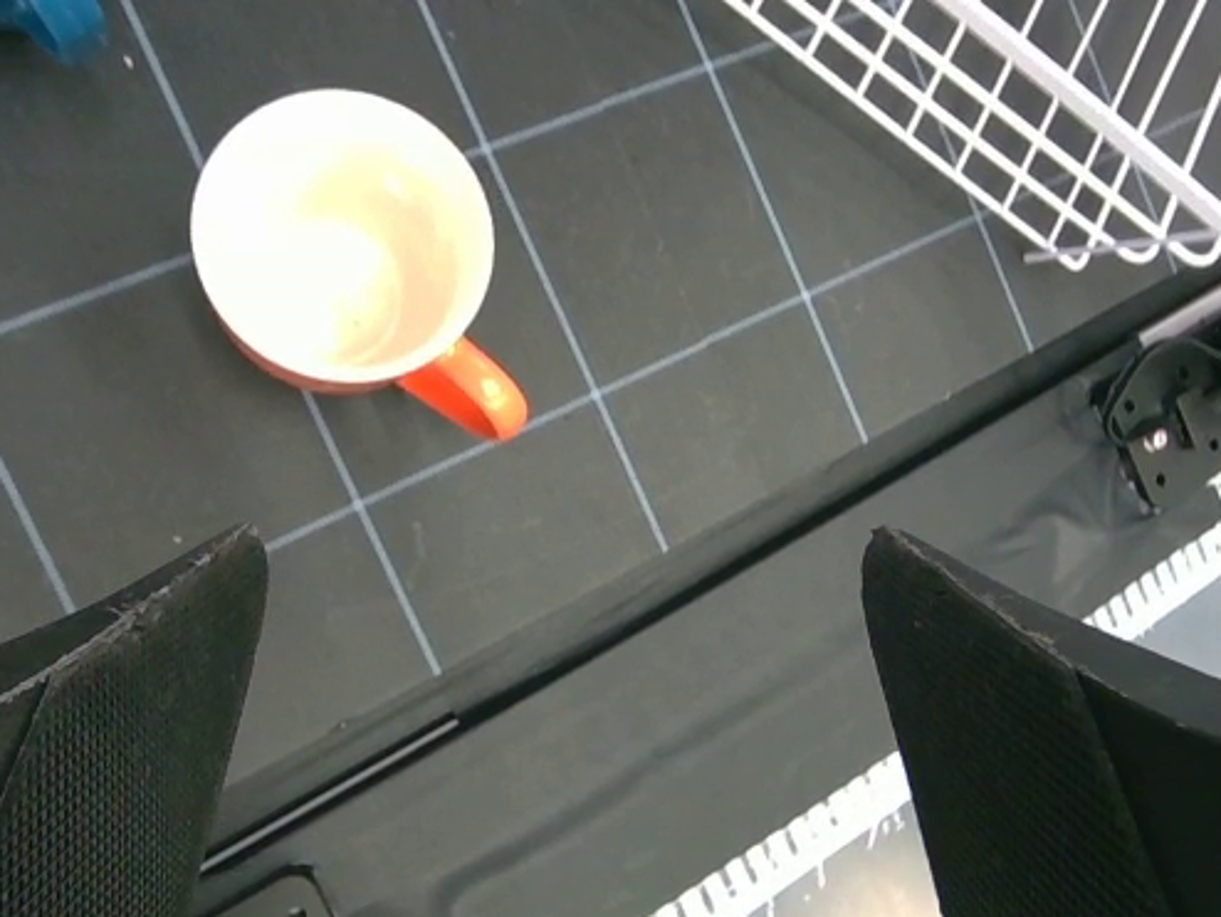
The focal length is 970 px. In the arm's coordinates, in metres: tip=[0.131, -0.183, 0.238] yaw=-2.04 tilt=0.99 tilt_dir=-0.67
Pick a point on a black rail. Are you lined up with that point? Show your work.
Black rail: pixel (831, 505)
Going straight down, the gripper lands at: (392, 534)
Offset right in the picture ≈ 0.194 m
Offset up in the picture ≈ 0.012 m
Picture right, in the arm's axes = (cos(yaw), sin(yaw)) = (cos(-2.04), sin(-2.04)) = (-0.452, -0.892)
Picture up, in the arm's axes = (-sin(yaw), cos(yaw)) = (0.892, -0.452)
Move = offset right × picture right + offset up × picture up = 0.194 × (-0.452, -0.892) + 0.012 × (0.892, -0.452) = (-0.077, -0.178) m
Goal = tip + move = (0.131, -0.183) + (-0.077, -0.178) = (0.054, -0.361) m
Length of the move = √((-0.077)² + (-0.178)²) = 0.194 m
Lined up (within 0.02 m)? 0.194 ≥ 0.02, so no
